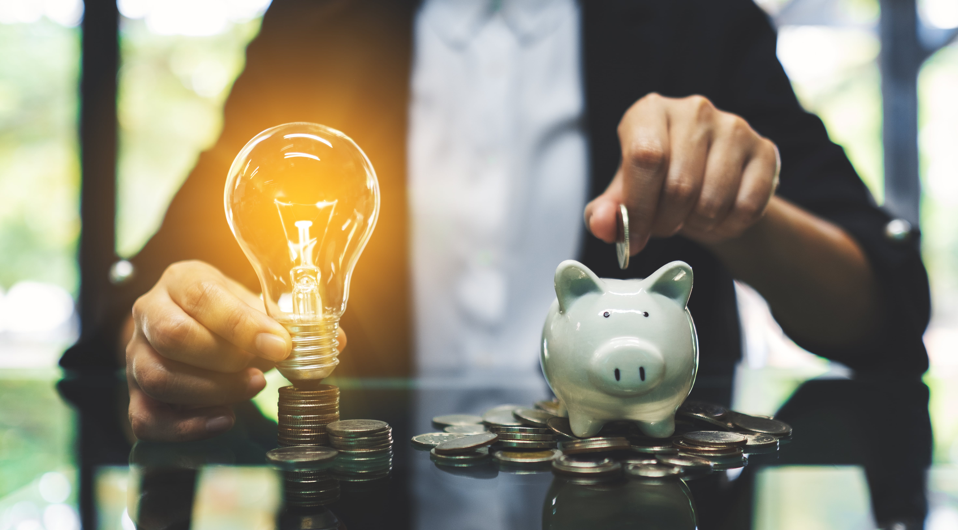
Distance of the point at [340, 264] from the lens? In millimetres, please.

The point at [340, 264] lies at roughly 288 mm from the camera.

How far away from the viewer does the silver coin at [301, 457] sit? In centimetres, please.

The silver coin at [301, 457] is at a depth of 22.1 cm.

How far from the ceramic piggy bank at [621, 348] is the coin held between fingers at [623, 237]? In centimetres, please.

In the real scene, the coin held between fingers at [623, 237] and the ceramic piggy bank at [621, 348] are separated by 7.5 cm, point to point.

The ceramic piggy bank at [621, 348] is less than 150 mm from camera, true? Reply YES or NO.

NO

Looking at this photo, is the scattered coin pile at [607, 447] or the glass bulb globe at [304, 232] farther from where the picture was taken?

In terms of distance to the camera, between the scattered coin pile at [607, 447] and the glass bulb globe at [304, 232] the larger belongs to the glass bulb globe.

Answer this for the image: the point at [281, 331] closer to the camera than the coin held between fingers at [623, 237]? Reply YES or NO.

YES

